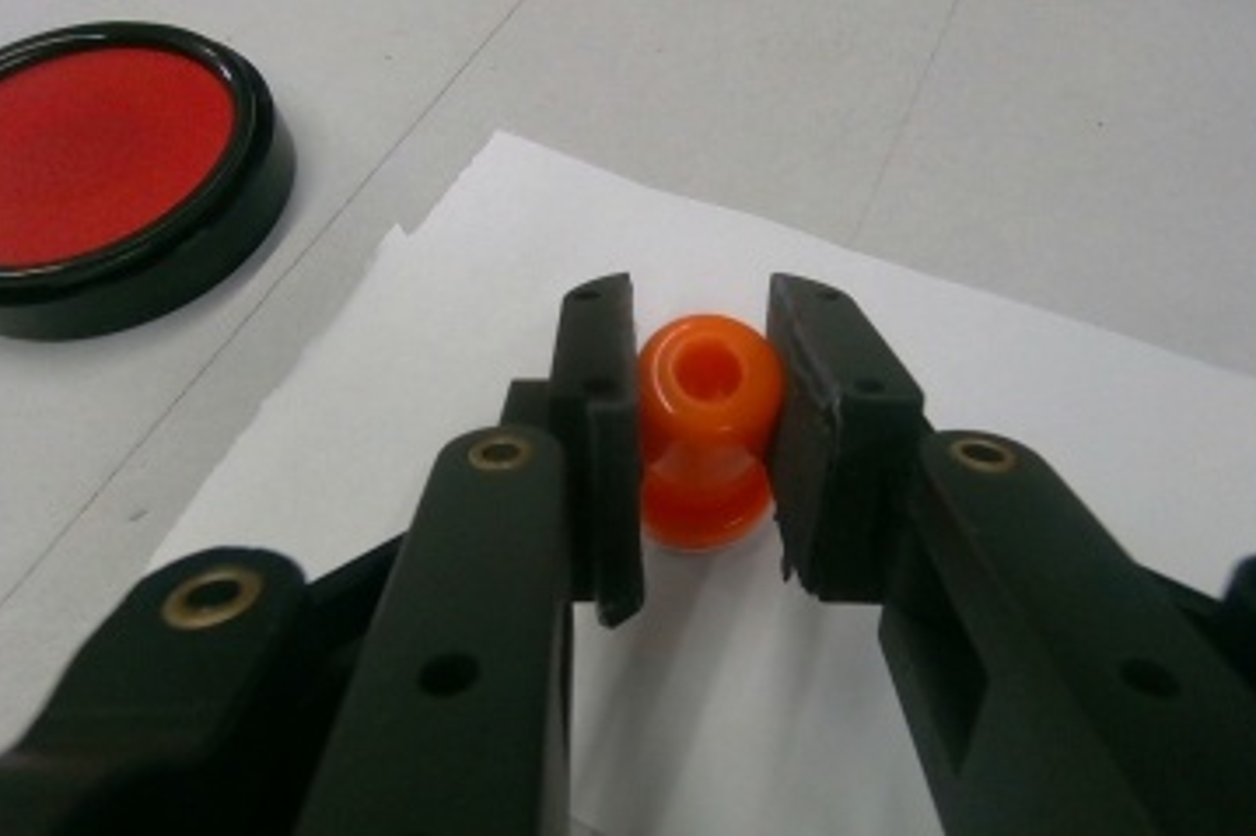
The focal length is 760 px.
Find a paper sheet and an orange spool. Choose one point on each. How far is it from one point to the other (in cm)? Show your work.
Paper sheet: pixel (743, 739), depth ≈ 10.0 cm
Orange spool: pixel (704, 365), depth ≈ 10.2 cm
Gap in the image plane ≈ 5.0 cm
Depth gap = 10.2 − 10.0 = 0.2 cm
Total distance = √(gap in the image plane² + depth gap²) = √(5.0² + 0.2²) = 5.0 cm
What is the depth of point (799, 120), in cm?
15.6
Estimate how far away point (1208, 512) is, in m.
0.12
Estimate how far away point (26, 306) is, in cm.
12.1
